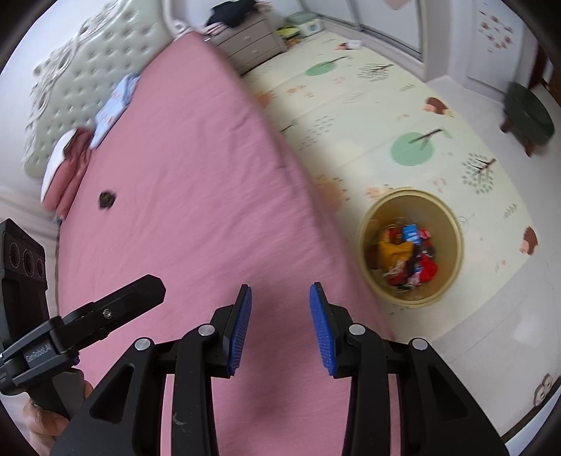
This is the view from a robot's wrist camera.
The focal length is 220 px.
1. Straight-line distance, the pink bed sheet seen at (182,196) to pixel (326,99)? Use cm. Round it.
roughly 92 centimeters
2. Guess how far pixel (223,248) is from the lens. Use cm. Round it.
roughly 33 centimeters
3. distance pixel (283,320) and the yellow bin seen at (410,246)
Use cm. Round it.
roughly 53 centimeters
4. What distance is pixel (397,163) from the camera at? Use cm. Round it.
roughly 73 centimeters
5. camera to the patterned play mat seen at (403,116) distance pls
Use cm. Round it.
roughly 74 centimeters
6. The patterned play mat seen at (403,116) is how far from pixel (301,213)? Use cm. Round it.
roughly 86 centimeters
